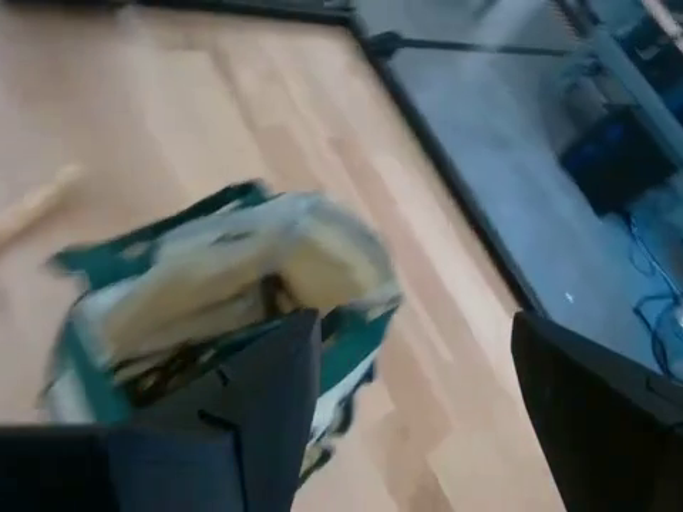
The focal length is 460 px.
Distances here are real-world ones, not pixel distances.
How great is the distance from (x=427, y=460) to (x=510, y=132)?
8.291 feet

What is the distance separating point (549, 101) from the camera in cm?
308.6

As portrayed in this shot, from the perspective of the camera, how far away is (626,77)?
260.9cm

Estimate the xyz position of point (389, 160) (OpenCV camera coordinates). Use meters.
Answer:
(0.061, -0.120, 0.575)

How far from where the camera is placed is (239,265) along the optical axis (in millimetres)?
322

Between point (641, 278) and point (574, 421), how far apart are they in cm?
303.8

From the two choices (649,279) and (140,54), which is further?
(649,279)

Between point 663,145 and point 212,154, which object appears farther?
point 663,145

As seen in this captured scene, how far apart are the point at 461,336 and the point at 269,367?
44.8cm

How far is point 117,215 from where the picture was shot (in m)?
0.379

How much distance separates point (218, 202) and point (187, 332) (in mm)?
130

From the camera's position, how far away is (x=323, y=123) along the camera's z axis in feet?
1.799

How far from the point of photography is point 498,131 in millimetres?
2525

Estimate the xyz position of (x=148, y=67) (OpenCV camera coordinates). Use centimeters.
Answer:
(-18.6, -18.4, 46.3)

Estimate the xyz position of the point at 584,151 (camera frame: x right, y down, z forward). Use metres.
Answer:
(1.454, -0.627, 2.644)

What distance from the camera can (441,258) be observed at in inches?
21.14

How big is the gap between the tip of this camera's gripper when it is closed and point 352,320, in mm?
183

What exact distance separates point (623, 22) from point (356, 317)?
3.213 metres

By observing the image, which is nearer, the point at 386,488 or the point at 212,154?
the point at 386,488

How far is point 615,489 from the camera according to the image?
6.6cm

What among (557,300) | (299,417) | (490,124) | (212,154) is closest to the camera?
(299,417)

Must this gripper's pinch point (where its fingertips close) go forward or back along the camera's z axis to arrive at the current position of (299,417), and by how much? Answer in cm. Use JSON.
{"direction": "back", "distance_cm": 2.1}

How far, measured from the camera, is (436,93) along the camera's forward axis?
7.843 feet

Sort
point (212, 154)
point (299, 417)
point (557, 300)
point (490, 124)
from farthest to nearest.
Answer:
1. point (490, 124)
2. point (557, 300)
3. point (212, 154)
4. point (299, 417)

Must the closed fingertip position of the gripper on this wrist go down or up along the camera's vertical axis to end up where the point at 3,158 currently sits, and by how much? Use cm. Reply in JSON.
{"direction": "up", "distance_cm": 9.0}

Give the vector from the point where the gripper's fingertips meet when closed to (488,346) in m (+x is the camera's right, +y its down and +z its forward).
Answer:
(0.146, 0.083, 0.398)
